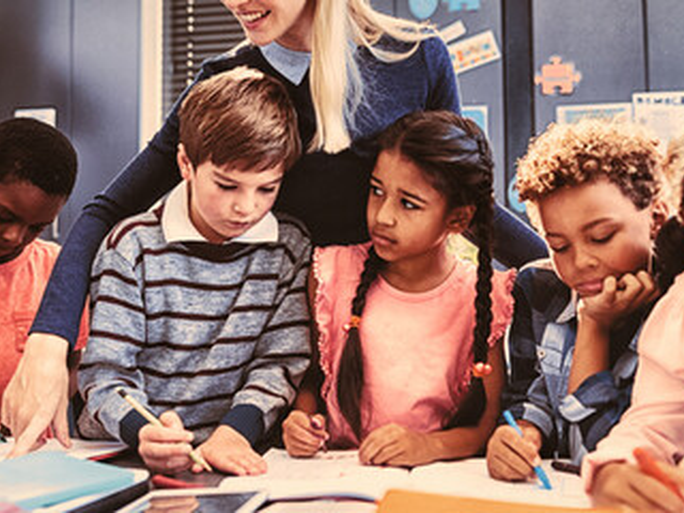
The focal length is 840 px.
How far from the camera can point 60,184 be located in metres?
1.46

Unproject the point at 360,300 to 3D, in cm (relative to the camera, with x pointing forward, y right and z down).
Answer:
(113, 2, 6)

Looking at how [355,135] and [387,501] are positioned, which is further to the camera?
[355,135]

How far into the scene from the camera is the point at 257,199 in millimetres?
1118

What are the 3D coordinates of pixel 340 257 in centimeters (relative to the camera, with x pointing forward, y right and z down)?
(118, 0, 0)

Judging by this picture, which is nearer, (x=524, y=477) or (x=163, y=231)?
(x=524, y=477)

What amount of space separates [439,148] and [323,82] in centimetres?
20

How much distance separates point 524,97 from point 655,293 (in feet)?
7.03

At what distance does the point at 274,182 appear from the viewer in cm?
113

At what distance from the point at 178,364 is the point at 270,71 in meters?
0.44

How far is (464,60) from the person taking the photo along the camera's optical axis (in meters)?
2.97

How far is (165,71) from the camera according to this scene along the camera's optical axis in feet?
10.7

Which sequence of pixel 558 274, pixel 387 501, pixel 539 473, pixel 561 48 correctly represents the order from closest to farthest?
1. pixel 387 501
2. pixel 539 473
3. pixel 558 274
4. pixel 561 48

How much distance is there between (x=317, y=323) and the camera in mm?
1142

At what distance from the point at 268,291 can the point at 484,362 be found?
1.03 ft

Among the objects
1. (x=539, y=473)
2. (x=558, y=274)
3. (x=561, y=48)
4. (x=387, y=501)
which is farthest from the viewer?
(x=561, y=48)

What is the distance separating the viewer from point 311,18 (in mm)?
1196

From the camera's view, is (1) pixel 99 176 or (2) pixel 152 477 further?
(1) pixel 99 176

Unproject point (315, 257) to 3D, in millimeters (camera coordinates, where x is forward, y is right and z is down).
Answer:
(1168, -38, 1)

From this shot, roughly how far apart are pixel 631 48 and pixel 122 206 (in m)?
2.22

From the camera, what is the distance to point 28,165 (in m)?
1.44

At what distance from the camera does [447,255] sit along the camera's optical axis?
3.93ft

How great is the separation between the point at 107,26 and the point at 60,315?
2.30 m
